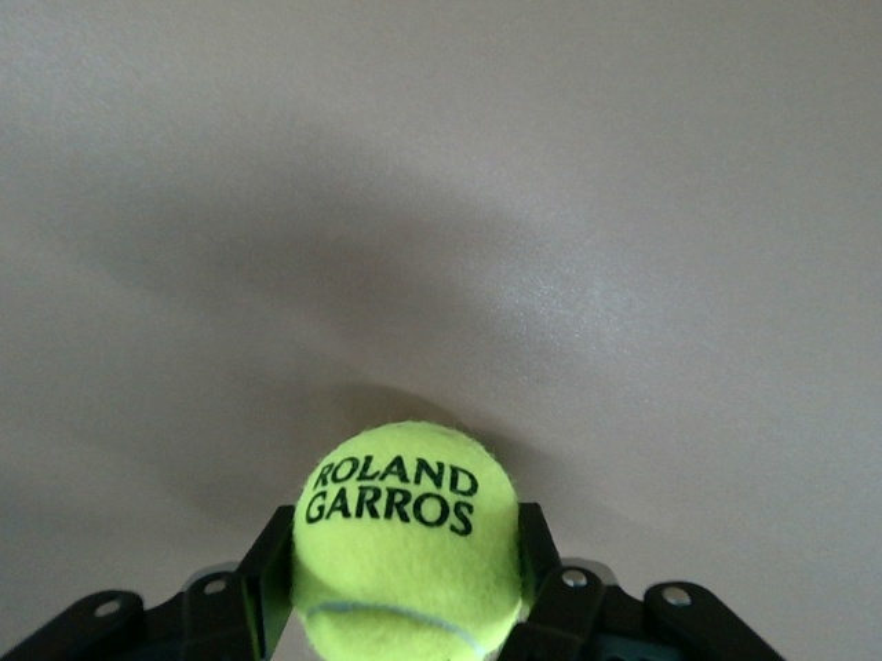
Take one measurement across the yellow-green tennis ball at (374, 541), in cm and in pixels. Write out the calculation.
True size ~ 5.4 cm
Endpoints: (295, 541), (517, 541)
Size in the image = 517 - 295 = 222 px
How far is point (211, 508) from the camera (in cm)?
16.4
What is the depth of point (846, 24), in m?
0.149
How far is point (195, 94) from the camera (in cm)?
14.8
